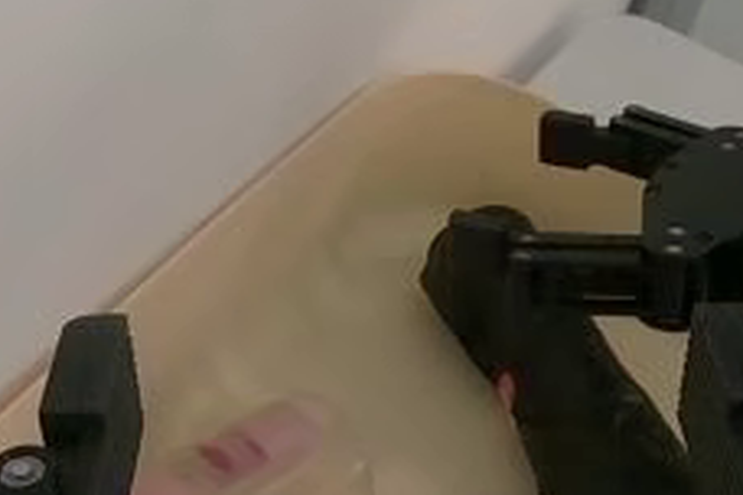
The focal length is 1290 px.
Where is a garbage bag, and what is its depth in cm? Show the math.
Pixel: (607, 457)
Edges: (522, 449), (628, 373)
Apparent size = sqrt((628 - 522)**2 + (449 - 373)**2) = 130 px
Real size ~ 4.6 cm
Distance = focal length * real size / apparent size = 1290 * 4.6 / 130 = 45.6 cm
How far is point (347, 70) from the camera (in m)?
0.46
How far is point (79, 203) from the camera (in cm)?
34.0
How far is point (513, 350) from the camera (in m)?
0.46
